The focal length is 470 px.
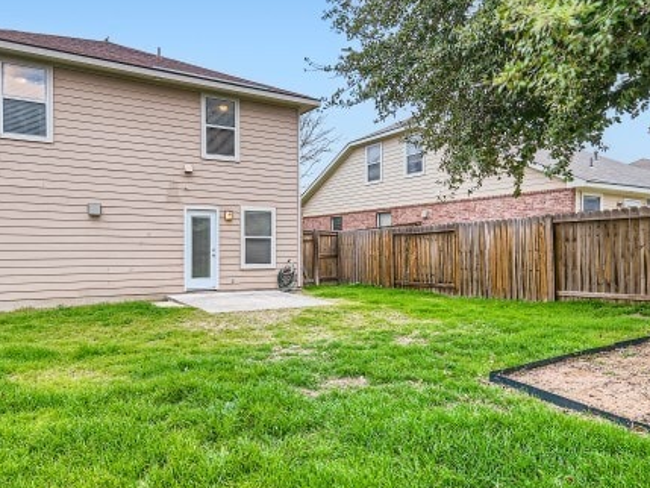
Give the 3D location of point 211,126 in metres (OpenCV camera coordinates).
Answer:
(-2.55, -2.62, 10.11)

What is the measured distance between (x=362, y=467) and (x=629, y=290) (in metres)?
7.91

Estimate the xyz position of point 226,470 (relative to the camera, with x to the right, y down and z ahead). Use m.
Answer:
(-0.49, 1.10, 2.25)

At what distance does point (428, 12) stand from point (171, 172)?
6128 millimetres

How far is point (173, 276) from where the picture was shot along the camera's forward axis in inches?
376

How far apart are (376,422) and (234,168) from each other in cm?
831

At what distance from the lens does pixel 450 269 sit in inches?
438

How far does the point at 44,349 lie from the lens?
462 centimetres

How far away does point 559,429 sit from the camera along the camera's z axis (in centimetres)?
280

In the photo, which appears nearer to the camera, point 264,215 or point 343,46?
point 343,46

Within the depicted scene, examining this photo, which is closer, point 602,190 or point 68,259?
point 68,259

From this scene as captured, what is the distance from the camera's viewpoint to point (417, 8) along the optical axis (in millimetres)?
5595

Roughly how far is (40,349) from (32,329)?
172 cm

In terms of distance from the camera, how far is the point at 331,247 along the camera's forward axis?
14.3 m

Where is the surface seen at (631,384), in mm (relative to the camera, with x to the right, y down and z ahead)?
(2314, 1068, 3840)

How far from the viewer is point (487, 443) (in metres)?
2.59

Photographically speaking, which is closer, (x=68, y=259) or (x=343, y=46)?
(x=343, y=46)

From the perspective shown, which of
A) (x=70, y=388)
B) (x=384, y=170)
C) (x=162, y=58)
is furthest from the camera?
(x=384, y=170)

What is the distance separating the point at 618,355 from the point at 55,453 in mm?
4884

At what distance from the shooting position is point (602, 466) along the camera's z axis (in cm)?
237

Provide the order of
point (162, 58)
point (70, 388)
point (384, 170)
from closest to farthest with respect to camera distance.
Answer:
point (70, 388)
point (162, 58)
point (384, 170)

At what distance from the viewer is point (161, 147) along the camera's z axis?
31.0 ft

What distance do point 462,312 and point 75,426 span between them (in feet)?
20.5
